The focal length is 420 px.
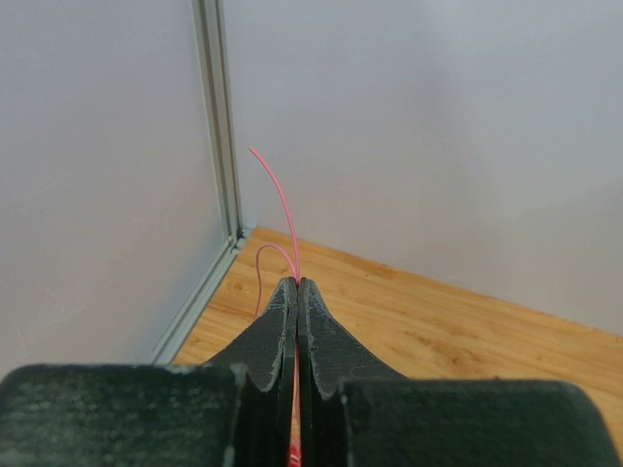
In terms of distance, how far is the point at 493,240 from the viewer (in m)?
0.690

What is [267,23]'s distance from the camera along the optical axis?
558 millimetres

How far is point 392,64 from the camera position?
544mm

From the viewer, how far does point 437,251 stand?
0.747 meters

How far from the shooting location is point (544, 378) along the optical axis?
680 mm

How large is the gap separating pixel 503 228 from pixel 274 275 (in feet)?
1.303

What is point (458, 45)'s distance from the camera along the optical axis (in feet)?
1.652

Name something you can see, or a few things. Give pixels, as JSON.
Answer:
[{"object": "pink cable", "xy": [281, 194]}]

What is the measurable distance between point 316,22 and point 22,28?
33.1 cm

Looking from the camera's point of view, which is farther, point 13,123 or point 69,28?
point 69,28

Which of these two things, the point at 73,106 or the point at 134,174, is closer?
the point at 73,106

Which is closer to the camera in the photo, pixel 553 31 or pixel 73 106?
pixel 73 106

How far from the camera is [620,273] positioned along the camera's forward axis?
25.65 inches

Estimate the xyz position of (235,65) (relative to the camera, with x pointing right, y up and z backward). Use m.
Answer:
(-0.112, 0.247, -0.618)

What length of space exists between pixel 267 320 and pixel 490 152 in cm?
56.1

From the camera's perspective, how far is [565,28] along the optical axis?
0.458 m

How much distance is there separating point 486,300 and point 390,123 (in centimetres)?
38.8

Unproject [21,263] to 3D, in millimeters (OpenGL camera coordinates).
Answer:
(-286, -29, -403)
